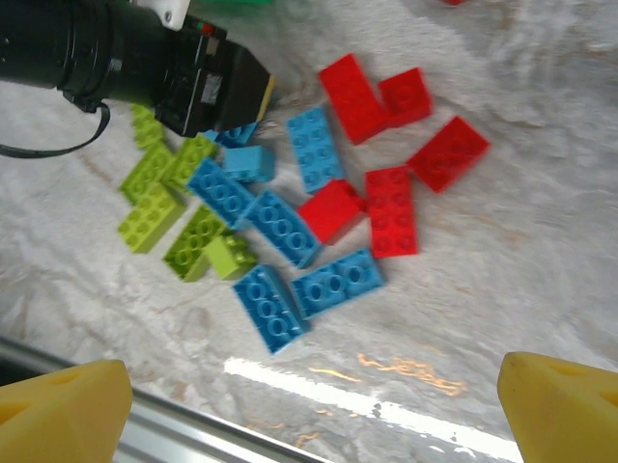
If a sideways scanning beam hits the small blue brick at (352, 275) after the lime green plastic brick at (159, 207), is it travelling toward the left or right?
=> right
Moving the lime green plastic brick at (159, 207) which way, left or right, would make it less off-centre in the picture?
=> right
